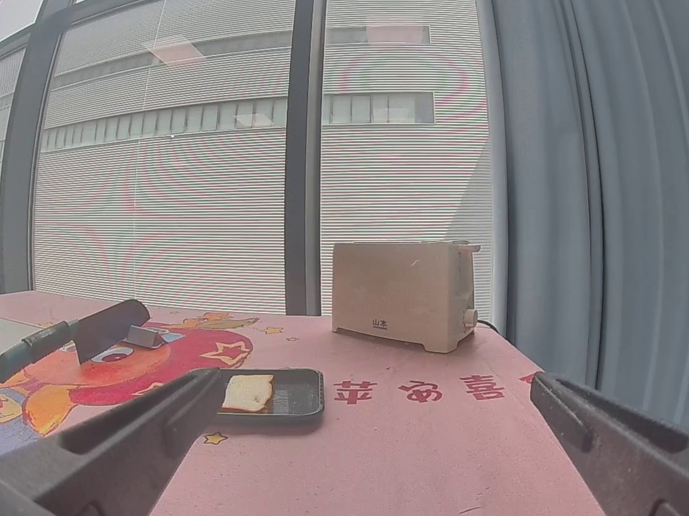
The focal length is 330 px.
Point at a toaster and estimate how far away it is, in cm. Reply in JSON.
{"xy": [394, 290], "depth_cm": 49.8}
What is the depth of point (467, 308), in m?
0.494
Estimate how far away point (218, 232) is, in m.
1.066
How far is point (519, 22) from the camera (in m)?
0.806
